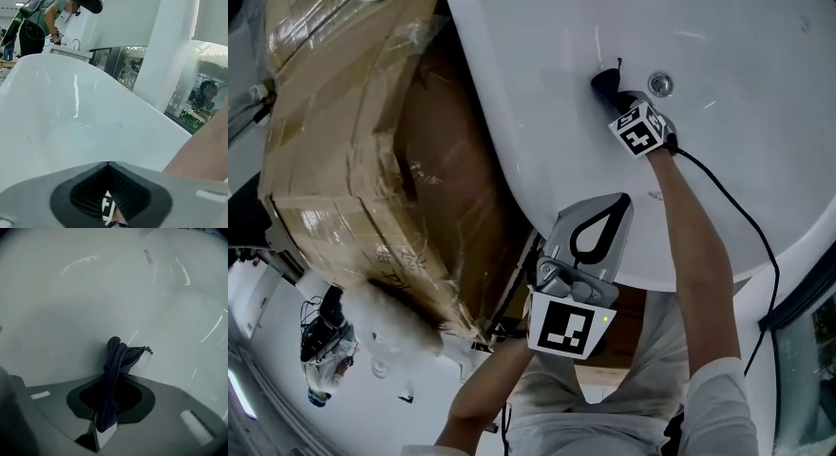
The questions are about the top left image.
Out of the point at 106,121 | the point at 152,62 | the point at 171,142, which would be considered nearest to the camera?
the point at 171,142

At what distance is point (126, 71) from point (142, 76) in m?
0.814

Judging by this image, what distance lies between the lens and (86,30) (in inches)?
57.75

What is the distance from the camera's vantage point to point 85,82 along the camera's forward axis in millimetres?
845

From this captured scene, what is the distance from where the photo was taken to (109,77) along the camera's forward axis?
0.759 meters

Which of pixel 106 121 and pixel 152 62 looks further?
pixel 106 121

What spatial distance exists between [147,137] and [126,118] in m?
0.180

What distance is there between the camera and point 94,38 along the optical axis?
1405 millimetres

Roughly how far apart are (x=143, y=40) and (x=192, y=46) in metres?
0.395

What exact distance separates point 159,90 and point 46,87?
80.6 centimetres

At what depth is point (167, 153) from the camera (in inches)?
15.36

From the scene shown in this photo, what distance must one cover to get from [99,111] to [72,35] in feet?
7.231

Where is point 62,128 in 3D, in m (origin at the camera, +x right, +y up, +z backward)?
(-0.409, -0.118, -0.726)

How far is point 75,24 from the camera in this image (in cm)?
171.3

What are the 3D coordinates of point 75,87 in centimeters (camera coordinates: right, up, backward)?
(-34.5, 23.6, -84.4)

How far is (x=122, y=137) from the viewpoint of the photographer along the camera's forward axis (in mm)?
608

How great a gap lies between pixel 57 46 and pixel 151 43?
0.956 meters

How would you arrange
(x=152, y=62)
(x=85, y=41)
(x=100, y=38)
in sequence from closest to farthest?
(x=152, y=62), (x=100, y=38), (x=85, y=41)

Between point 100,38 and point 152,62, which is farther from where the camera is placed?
point 100,38

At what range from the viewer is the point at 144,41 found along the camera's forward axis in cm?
73.0

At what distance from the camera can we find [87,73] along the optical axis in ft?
2.765

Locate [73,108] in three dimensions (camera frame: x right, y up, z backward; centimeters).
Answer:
(-35.9, 5.1, -84.1)

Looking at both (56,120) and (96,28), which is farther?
(96,28)
